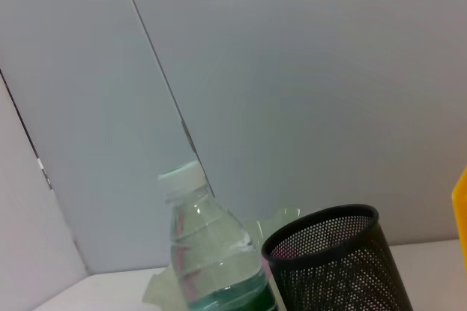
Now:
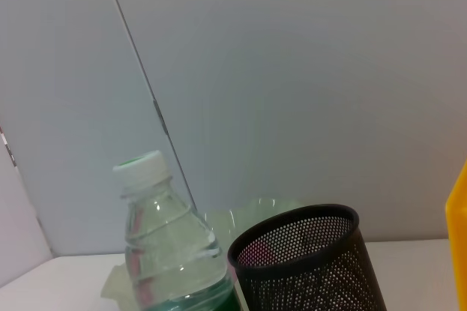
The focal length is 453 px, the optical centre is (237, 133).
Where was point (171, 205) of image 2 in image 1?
[209, 209]
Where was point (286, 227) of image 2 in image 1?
[313, 227]
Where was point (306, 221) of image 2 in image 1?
[331, 221]
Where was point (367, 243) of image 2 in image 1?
[390, 246]
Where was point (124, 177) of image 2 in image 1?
[169, 184]
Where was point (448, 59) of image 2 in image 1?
[455, 69]
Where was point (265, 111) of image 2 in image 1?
[287, 125]
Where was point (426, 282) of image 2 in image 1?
[447, 277]
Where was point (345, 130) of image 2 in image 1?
[363, 139]
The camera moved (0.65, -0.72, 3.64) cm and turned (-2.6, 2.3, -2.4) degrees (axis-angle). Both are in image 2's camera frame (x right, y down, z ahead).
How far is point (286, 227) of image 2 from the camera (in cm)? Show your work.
Same point in image 1: (313, 227)
Lens distortion: small
With the camera's turn undone = (313, 227) rotated by (2.6, -2.3, 2.4) degrees = (290, 208)
Disparity in y = 208 - 227 = -19 px
Pixels from centre = 208 - 133 = 75 px
Depth = (focal length × move down - pixels from centre × move ahead) / disparity = (453 × (-0.72) - 75 × 3.64) / (-19) = (-326.16 - 273) / (-19) = -599.16 / (-19) = 31.5 cm
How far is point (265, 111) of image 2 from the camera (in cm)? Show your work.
Same point in image 1: (287, 125)
Lens distortion: small
With the camera's turn undone = (287, 125) rotated by (2.6, -2.3, 2.4) degrees = (269, 106)
Disparity in y = 106 - 111 = -5 px, too small to triangulate
Depth ≈ 49.1 cm
